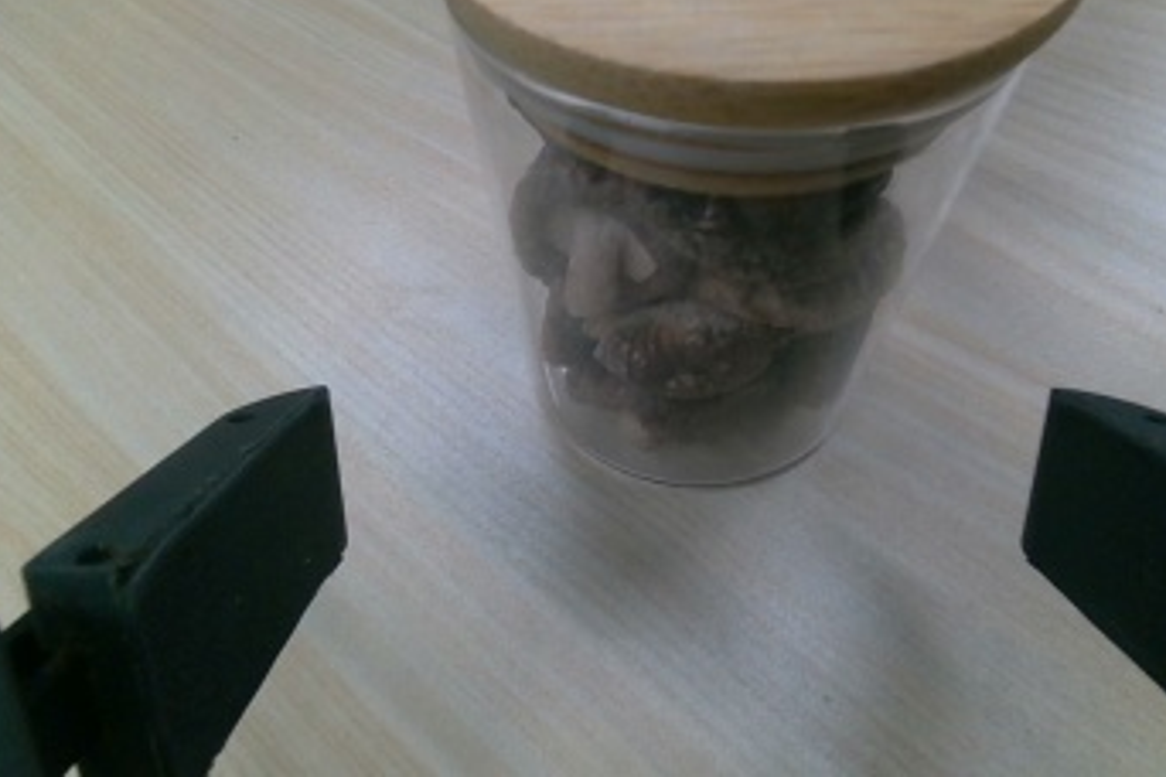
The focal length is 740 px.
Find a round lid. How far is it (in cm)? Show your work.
Position in the image: (724, 42)
Edge pixels: (475, 44), (1041, 44)
Size in pixels = 1041 − 475 = 566 px
Physical size ≈ 4.9 cm
Distance from the camera = focal length × physical size / size in pixels = 740 × 4.9 / 566 = 6.4 cm
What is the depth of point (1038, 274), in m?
0.157
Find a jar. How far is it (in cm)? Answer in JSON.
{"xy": [734, 110], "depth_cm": 6.0}
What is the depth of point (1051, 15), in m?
0.062
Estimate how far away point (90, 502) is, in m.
0.134
